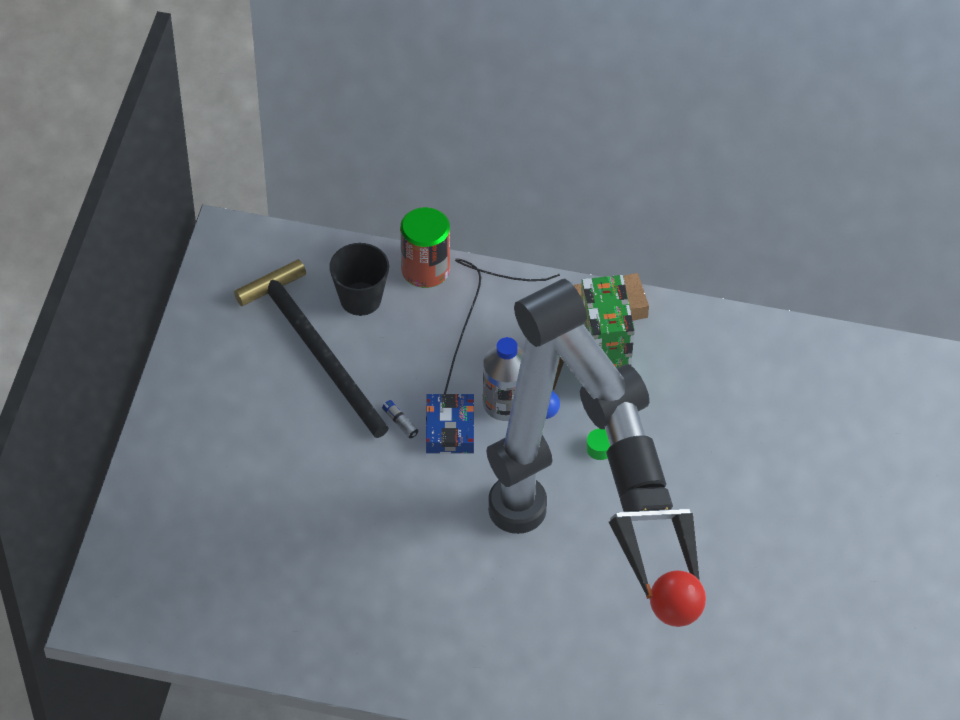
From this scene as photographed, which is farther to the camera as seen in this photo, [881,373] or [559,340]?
[881,373]

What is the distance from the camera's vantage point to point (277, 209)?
15.817 ft

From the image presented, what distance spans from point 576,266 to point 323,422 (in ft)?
2.81

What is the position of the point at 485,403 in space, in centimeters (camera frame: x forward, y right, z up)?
(404.7, 0.8, -6.3)

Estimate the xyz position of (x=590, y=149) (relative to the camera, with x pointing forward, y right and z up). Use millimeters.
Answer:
(4506, 179, 341)

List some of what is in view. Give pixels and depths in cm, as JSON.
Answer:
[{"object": "cup", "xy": [359, 277], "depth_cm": 418.3}, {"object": "hammer", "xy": [311, 338], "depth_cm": 410.4}]

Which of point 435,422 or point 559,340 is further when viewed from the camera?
point 435,422

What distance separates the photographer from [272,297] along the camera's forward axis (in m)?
4.16

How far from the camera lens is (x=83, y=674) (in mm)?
4156

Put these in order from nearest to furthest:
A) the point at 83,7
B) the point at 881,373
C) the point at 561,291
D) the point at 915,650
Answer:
the point at 561,291 < the point at 915,650 < the point at 881,373 < the point at 83,7

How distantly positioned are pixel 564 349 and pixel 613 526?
239 millimetres

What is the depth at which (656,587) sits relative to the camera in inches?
139.14

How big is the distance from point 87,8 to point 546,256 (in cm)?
141.3

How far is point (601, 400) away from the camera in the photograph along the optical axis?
362.4 centimetres

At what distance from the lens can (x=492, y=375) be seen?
3.98 meters

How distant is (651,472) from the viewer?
3.59m

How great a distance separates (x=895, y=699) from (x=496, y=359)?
0.73 metres

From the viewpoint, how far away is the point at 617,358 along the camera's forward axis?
3992mm
